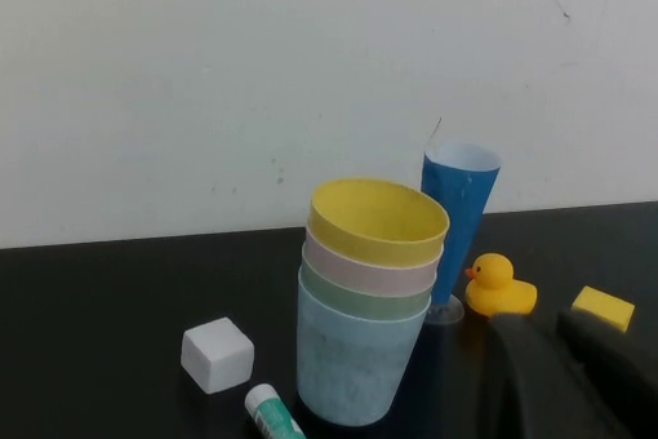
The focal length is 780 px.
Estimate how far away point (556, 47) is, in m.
0.764
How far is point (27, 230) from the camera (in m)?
0.646
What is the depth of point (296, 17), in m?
0.652
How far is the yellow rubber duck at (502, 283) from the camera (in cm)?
63.7
